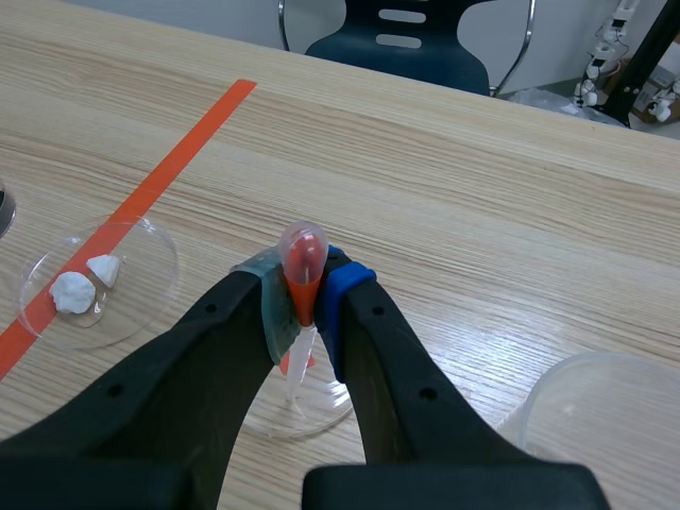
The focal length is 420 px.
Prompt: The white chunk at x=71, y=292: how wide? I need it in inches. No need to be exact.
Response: 1

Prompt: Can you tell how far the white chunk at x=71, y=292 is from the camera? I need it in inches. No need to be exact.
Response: 9

